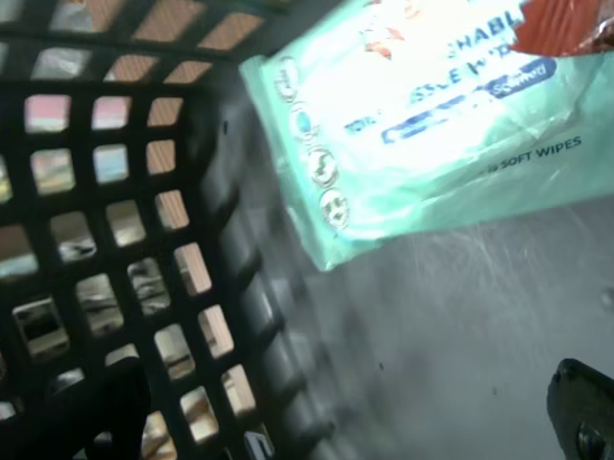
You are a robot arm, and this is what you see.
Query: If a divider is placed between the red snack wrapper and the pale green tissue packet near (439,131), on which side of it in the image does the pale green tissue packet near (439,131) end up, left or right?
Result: left
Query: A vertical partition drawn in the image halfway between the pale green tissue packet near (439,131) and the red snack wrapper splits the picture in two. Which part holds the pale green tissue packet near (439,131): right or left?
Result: left
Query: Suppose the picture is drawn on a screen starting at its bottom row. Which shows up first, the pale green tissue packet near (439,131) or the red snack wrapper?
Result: the pale green tissue packet
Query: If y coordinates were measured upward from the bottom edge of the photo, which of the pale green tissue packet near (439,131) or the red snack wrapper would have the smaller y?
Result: the pale green tissue packet
